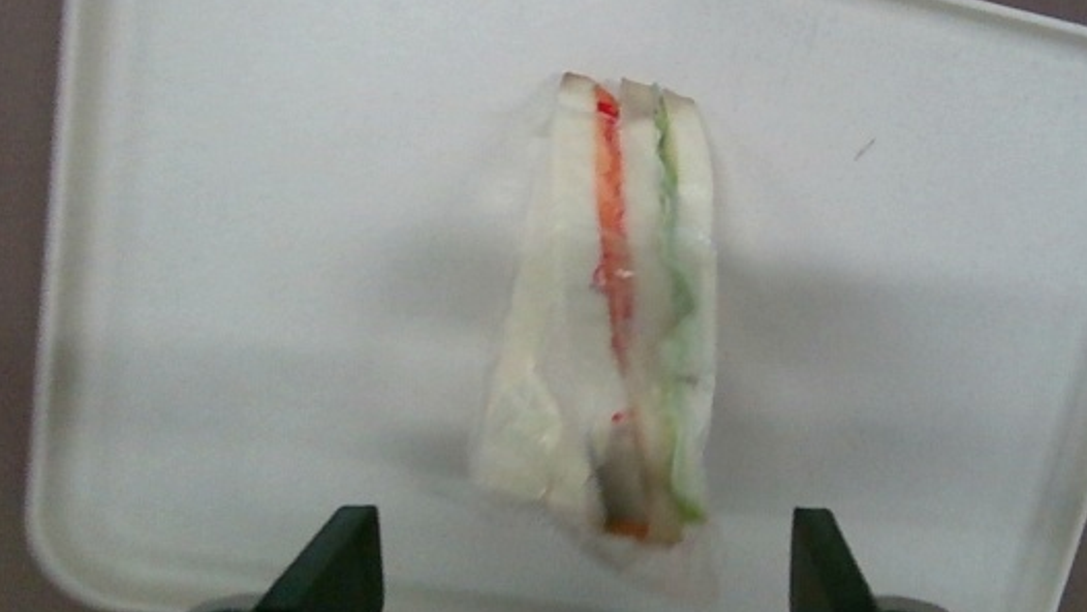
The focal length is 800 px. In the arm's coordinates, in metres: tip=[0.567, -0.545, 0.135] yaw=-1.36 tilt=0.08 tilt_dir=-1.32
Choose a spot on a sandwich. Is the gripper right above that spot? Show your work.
Sandwich: at (610, 317)
Going straight down, the gripper lands at: (588, 443)
Offset right in the image ~ 0.006 m
Offset up in the image ~ 0.030 m
Image right, in the arm's axes = (cos(yaw), sin(yaw)) = (cos(-1.36), sin(-1.36)) = (0.209, -0.978)
Image up, in the arm's axes = (-sin(yaw), cos(yaw)) = (0.978, 0.209)
Move = offset right * image right + offset up * image up = 0.006 * (0.209, -0.978) + 0.030 * (0.978, 0.209) = (0.031, 0.000) m
New position = tip + move = (0.567, -0.545) + (0.031, 0.000) = (0.598, -0.545) m
Distance to move = sqrt(0.031**2 + 0.000**2) = 0.031 m
Lined up (within 0.02 m)? 0.031 >= 0.02, so no
